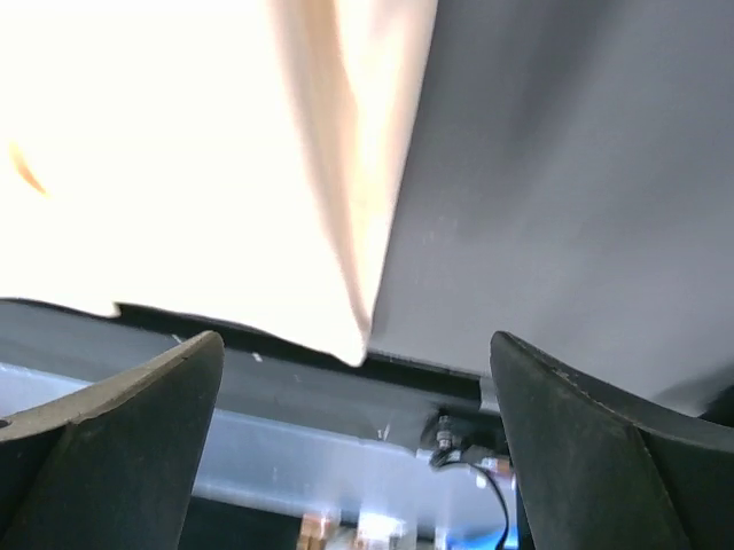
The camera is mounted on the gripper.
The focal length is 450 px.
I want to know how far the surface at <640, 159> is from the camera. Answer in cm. 14.4 cm
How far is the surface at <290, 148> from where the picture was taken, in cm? 15.2 cm
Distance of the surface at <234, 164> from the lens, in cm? 16.8 cm
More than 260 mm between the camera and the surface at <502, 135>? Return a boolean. False
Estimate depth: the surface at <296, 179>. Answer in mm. 158 mm
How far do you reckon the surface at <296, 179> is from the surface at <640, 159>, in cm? 11.4 cm
